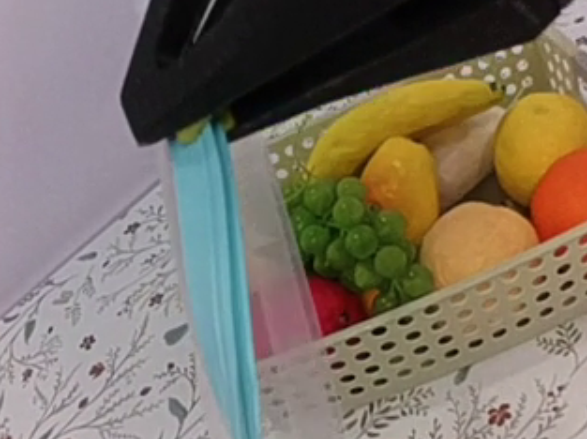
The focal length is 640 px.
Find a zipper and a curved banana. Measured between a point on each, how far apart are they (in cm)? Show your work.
Zipper: pixel (216, 274), depth ~ 11.0 cm
Curved banana: pixel (402, 111), depth ~ 40.5 cm
Difference across the image ~ 11.6 cm
Depth difference = 40.5 - 11.0 = 29.5 cm
Distance = sqrt(difference across the image**2 + depth difference**2) = sqrt(11.6**2 + 29.5**2) = 31.7 cm
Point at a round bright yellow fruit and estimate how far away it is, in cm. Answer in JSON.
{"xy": [544, 141], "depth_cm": 37.3}
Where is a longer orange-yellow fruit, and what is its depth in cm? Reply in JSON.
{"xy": [400, 181], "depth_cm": 38.1}
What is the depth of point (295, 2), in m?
0.09
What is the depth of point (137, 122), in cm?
12.8
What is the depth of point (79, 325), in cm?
56.6
